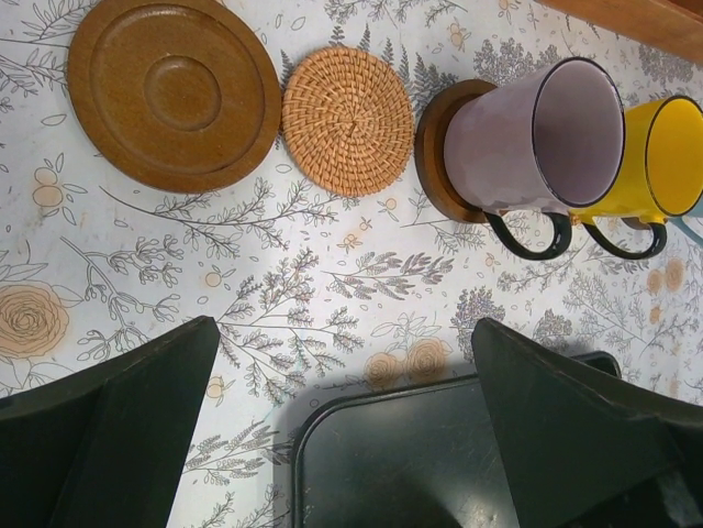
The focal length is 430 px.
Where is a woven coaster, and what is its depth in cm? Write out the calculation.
Pixel: (347, 112)
Opposite edges: (348, 48), (348, 195)
Apparent size = 195 − 48 = 147 px
Actual size ≈ 9.5 cm
Depth = focal length × actual size / apparent size = 430 × 9.5 / 147 = 27.8 cm
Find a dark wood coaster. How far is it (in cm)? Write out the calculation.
Pixel: (174, 88)
Opposite edges: (70, 96), (280, 96)
Apparent size = 280 − 70 = 210 px
Actual size ≈ 10.8 cm
Depth = focal length × actual size / apparent size = 430 × 10.8 / 210 = 22.1 cm
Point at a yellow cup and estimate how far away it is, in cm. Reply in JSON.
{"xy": [665, 125], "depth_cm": 32.9}
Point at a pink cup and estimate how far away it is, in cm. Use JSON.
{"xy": [503, 134], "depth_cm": 25.8}
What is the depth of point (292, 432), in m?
0.290
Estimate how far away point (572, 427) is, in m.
0.084
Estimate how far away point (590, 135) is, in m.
0.290
